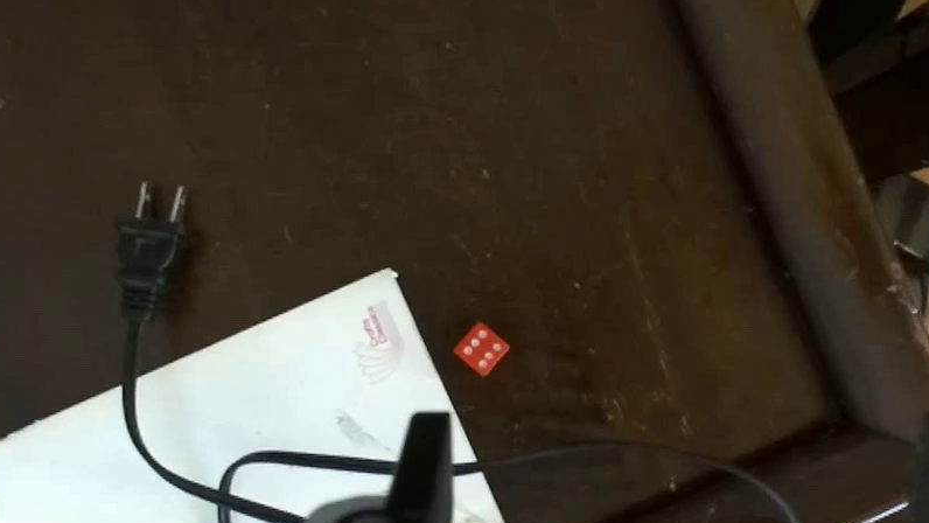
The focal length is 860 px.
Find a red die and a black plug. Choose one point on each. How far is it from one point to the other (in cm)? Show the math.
Red die: at (481, 347), depth: about 32.8 cm
Black plug: at (149, 236), depth: about 31.1 cm
Offset in the image plane: about 12.6 cm
Depth offset = 32.8 - 31.1 = 1.7 cm
Total distance = sqrt(offset in the image plane^2 + depth offset^2) = sqrt(12.6^2 + 1.7^2) = 12.7 cm
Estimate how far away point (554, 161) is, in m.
0.33
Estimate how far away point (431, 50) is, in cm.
32.5
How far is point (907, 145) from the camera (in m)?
0.66
